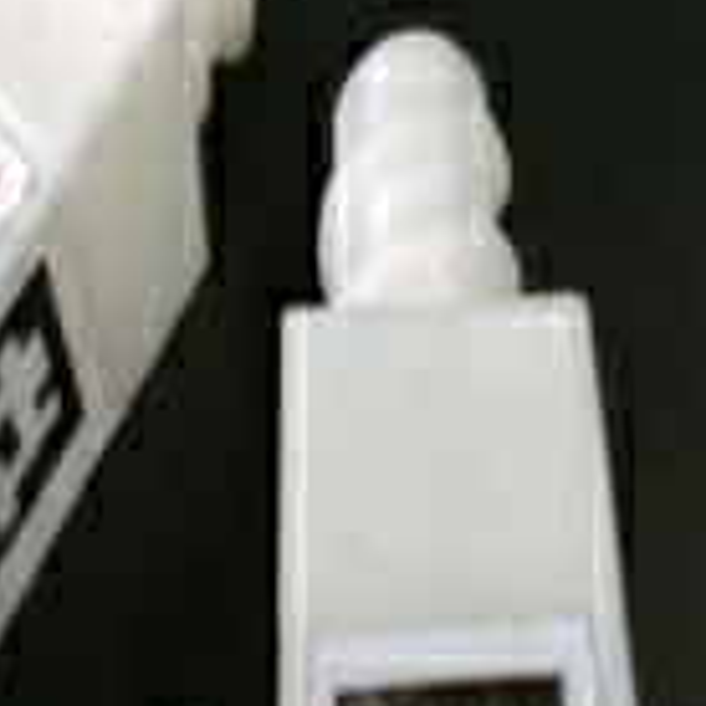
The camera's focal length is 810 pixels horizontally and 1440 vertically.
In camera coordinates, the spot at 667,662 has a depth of 10.2 centimeters.
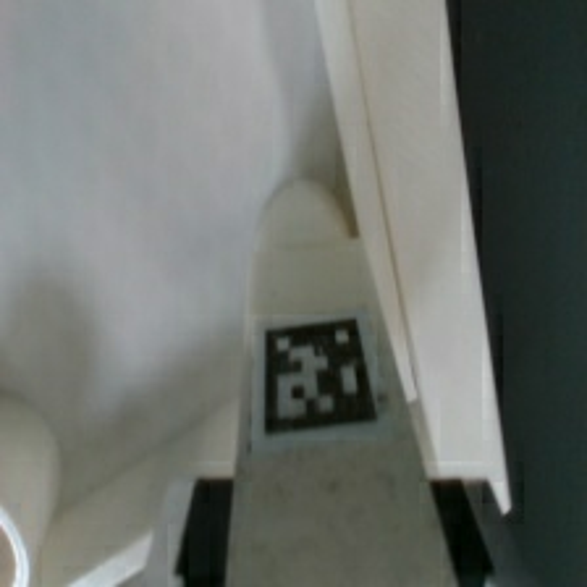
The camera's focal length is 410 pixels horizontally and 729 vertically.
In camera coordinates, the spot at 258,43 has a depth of 12.4 centimeters.
